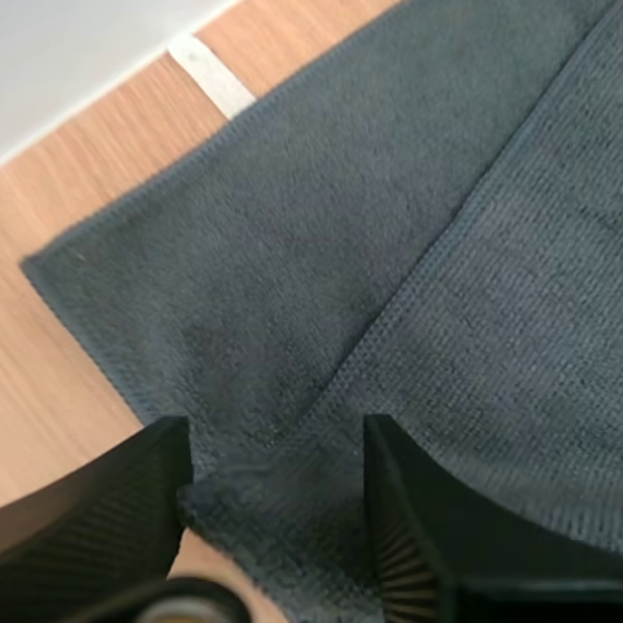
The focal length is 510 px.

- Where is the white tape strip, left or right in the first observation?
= left
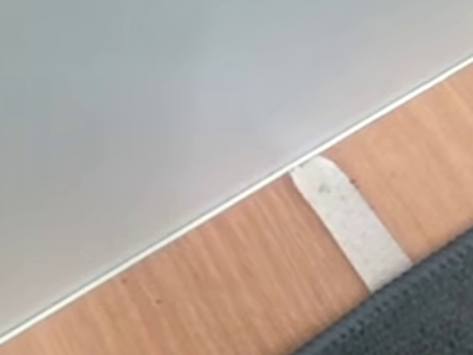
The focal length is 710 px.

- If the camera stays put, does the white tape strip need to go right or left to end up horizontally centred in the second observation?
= left
